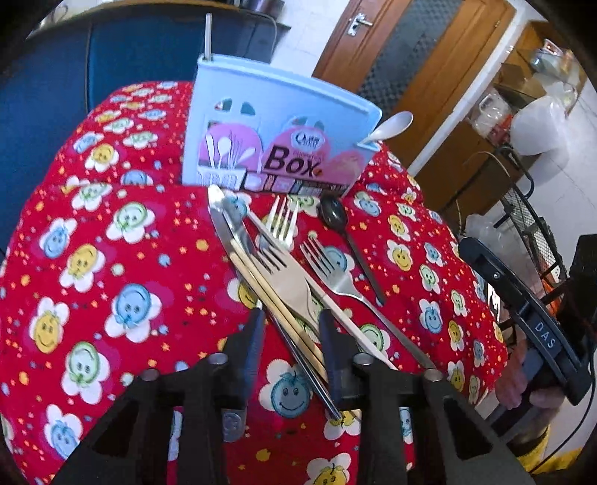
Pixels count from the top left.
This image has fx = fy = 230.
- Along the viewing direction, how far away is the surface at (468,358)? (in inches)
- 7.3in.
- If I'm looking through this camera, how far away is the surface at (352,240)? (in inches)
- About 8.3in from the camera.
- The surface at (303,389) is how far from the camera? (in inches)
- About 5.1in from the camera.
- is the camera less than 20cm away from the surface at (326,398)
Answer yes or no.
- Yes.
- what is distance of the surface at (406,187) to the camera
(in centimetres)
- Maybe 35.7cm.
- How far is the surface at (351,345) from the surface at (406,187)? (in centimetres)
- About 35.5cm.
